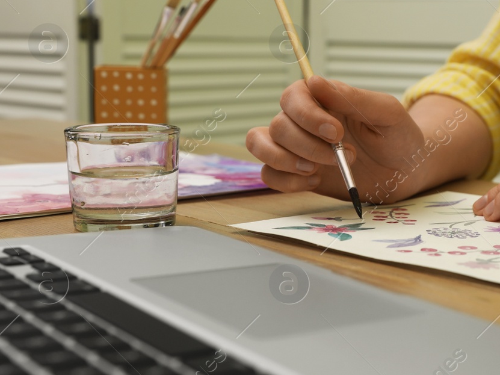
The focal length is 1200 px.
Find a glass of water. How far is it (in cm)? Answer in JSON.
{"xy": [122, 175], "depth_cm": 59.8}
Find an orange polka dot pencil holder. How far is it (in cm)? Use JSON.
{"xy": [130, 94], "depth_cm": 96.9}
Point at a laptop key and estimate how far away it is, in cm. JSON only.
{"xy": [139, 324], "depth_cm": 42.4}
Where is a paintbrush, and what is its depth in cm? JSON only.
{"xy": [308, 73], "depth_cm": 65.9}
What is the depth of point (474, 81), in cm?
86.3
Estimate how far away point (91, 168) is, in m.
0.593
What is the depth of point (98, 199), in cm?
59.2
